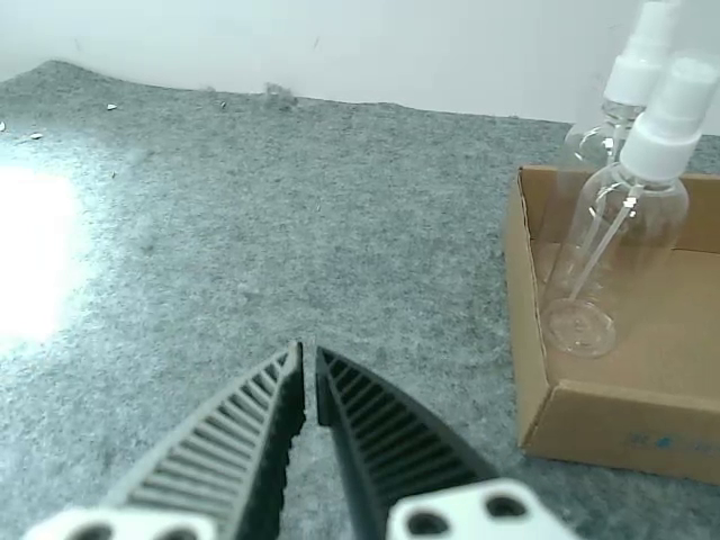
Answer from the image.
**Is the point at (642, 60) or the point at (149, 254) the nearer one?**
the point at (642, 60)

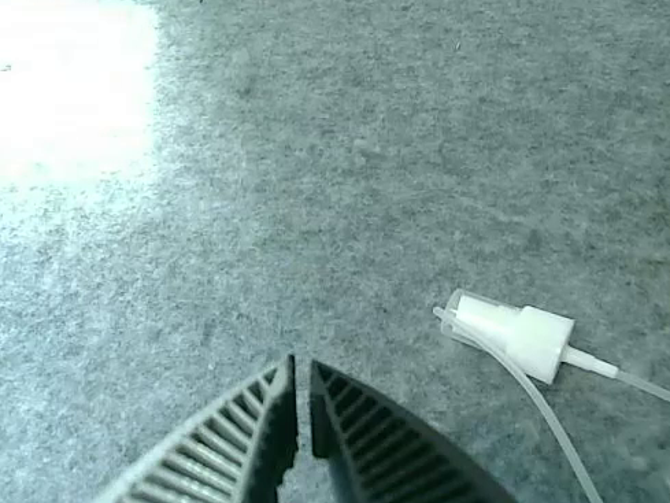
**Is the point at (165, 133) or the point at (607, 339) the nearer one?**
the point at (607, 339)

